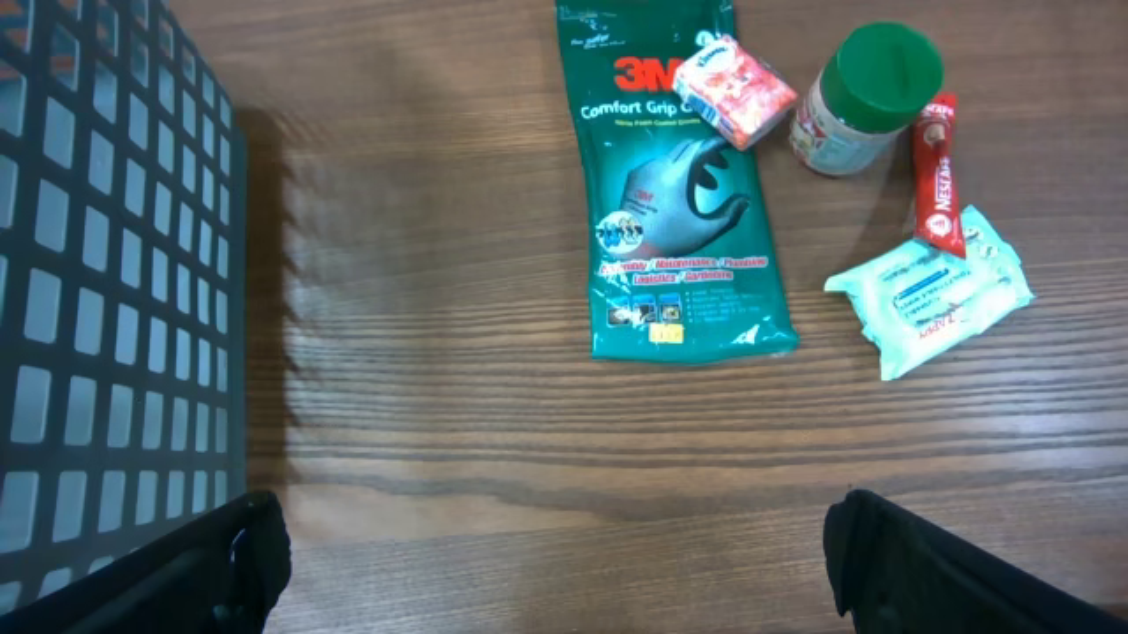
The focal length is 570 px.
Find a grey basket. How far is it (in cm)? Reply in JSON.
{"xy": [124, 148], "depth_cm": 26.4}
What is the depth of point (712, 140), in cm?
41.0
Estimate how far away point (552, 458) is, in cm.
37.7
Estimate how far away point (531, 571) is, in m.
0.36
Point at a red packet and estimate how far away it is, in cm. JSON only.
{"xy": [938, 199], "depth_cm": 38.0}
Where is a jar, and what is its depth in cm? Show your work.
Pixel: (878, 80)
Edges: (827, 64), (898, 131)
Size in the image = sqrt((898 - 827)^2 + (131 - 64)^2) = 98 px
Actual size ≈ 6.1 cm
Depth = focal length * actual size / size in the image = 570 * 6.1 / 98 = 35.5 cm
